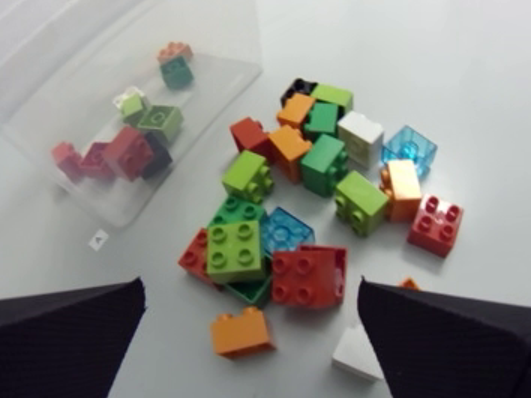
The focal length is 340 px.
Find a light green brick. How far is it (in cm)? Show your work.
Position in the image: (249, 182)
Edges: (241, 198), (259, 154)
Span in the image = sqrt((259 - 241)**2 + (198 - 154)**2) = 48 px
Physical span ~ 3.5 cm
Depth = focal length * physical span / span in the image = 340 * 3.5 / 48 = 24.8 cm
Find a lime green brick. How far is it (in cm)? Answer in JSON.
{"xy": [359, 197], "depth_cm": 20.8}
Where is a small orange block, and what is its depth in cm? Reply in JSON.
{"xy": [239, 332], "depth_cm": 18.0}
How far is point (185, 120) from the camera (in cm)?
28.2
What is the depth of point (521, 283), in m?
0.177
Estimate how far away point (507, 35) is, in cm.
31.3
